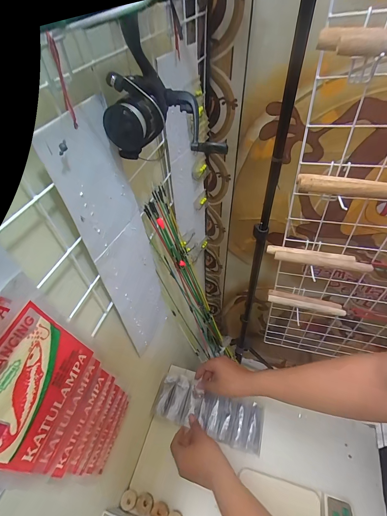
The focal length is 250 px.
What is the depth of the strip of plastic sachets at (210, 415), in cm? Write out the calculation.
Opposite edges: (158, 392), (262, 432)
Real span ≈ 26.5 cm
Span in pixels = √((262 − 158)² + (432 − 392)²) = 111 px
Distance = focal length × real span / span in pixels = 250 × 26.5 / 111 = 59.7 cm
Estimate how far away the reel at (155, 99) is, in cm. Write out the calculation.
Opposite edges: (124, 15), (220, 154)
Real span ≈ 16.2 cm
Span in pixels = √((220 − 124)² + (154 − 15)²) = 169 px
Distance = focal length × real span / span in pixels = 250 × 16.2 / 169 = 24.0 cm
